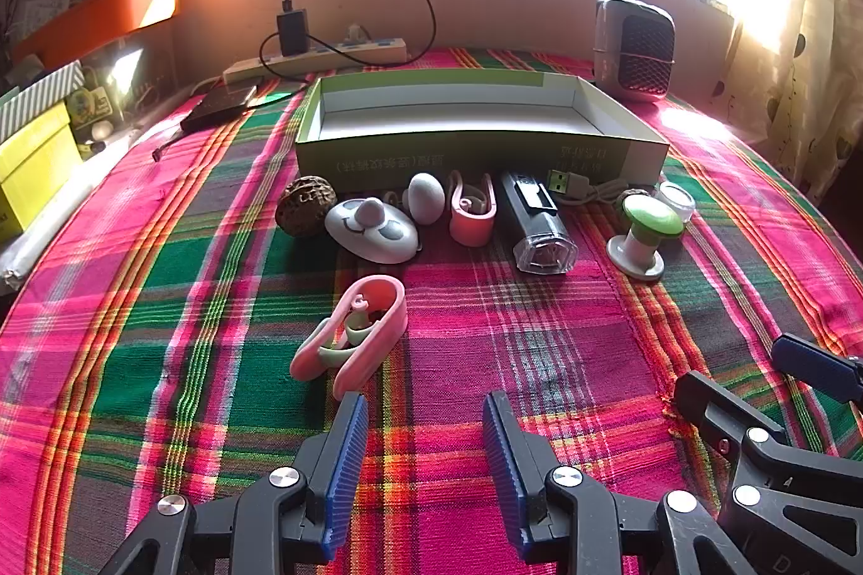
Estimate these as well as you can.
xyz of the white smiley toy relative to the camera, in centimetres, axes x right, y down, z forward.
(-2.3, -3.2, 16.3)
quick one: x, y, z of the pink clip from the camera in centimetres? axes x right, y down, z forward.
(2.3, -4.8, 18.8)
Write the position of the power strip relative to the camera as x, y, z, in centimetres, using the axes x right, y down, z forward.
(-14.2, -33.4, 42.3)
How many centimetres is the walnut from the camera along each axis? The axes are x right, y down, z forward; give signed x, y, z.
(-5.6, -4.7, 17.0)
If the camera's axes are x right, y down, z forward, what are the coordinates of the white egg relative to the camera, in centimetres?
(0.1, -5.2, 18.1)
